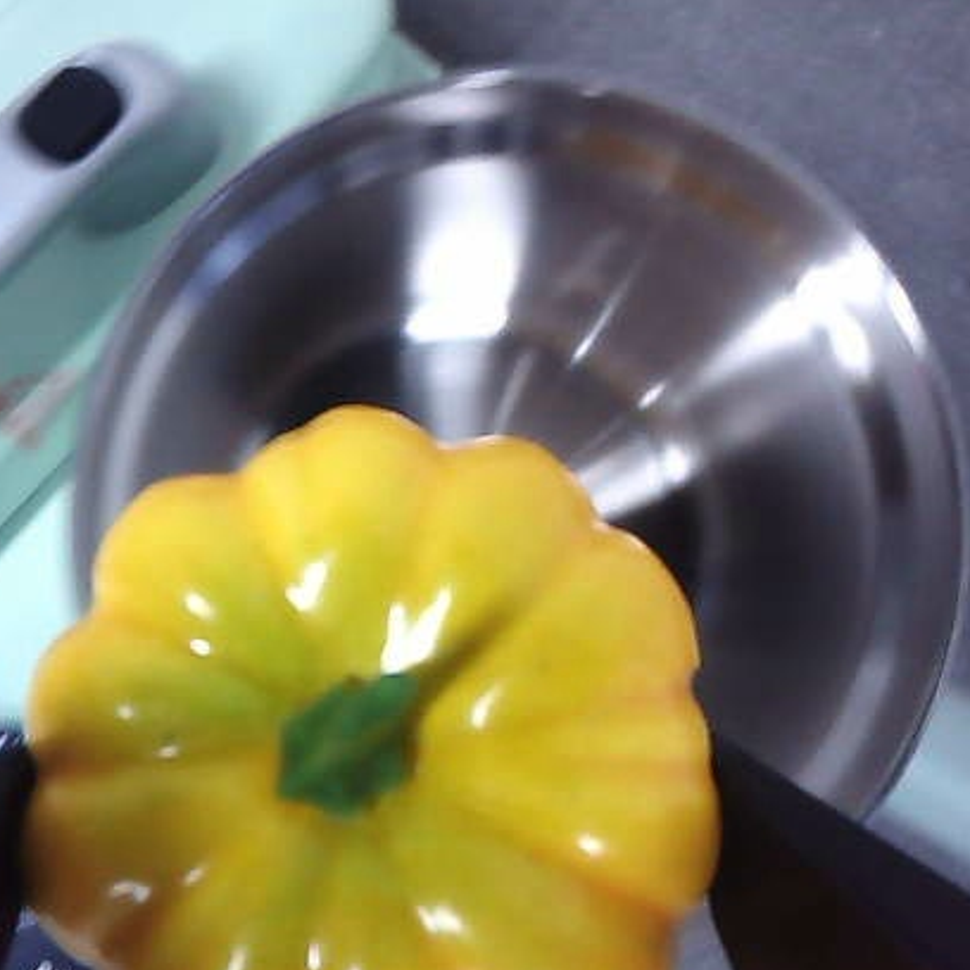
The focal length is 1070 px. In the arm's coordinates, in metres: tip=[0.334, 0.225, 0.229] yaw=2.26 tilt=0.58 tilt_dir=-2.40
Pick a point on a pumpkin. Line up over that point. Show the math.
Pumpkin: pixel (381, 776)
Going straight down, the gripper lands at: (370, 779)
Error right in the image ≈ 0.002 m
Error up in the image ≈ 0.001 m
Image right, in the arm's axes = (cos(yaw), sin(yaw)) = (cos(2.26), sin(2.26)) = (-0.636, 0.772)
Image up, in the arm's axes = (-sin(yaw), cos(yaw)) = (-0.772, -0.636)
Move = error right * image right + error up * image up = 0.002 * (-0.636, 0.772) + 0.001 * (-0.772, -0.636) = (-0.002, 0.001) m
Goal = tip + move = (0.334, 0.225) + (-0.002, 0.001) = (0.332, 0.226) m
Distance to move = sqrt((-0.002)^2 + 0.001^2) = 0.002 m
Already lined up (within 0.02 m)? 0.002 < 0.02, so yes
